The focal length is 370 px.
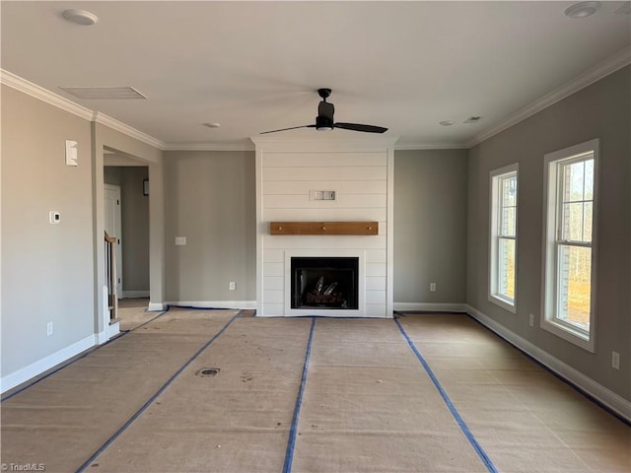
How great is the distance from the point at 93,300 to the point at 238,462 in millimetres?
2920

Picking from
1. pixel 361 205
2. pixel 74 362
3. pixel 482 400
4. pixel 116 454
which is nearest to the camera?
pixel 116 454

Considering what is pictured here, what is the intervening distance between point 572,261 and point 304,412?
2.70 m

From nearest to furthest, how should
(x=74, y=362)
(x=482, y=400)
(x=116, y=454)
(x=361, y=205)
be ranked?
(x=116, y=454) → (x=482, y=400) → (x=74, y=362) → (x=361, y=205)

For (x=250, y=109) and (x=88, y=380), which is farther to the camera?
(x=250, y=109)

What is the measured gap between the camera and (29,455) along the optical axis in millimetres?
2168

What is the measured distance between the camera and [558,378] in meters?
3.24

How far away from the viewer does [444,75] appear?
2.99 meters

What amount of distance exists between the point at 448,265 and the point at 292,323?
2.58 m

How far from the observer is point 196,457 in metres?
2.15

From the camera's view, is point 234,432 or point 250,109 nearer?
point 234,432

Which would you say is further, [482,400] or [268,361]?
[268,361]

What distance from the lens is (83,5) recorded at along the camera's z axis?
201 centimetres

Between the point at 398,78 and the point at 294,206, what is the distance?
2671mm

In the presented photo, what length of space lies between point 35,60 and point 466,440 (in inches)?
157

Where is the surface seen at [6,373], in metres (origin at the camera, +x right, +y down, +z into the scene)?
(-2.51, 1.12, 2.98)

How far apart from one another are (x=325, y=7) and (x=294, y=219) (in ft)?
11.5

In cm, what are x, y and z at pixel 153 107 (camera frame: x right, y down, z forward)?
(-169, -134, 383)

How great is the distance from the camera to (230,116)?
4172 mm

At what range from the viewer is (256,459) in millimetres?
2127

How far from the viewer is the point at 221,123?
14.7 feet

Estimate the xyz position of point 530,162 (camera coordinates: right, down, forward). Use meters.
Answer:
(2.24, -0.77, 3.82)

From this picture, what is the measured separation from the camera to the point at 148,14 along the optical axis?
209cm
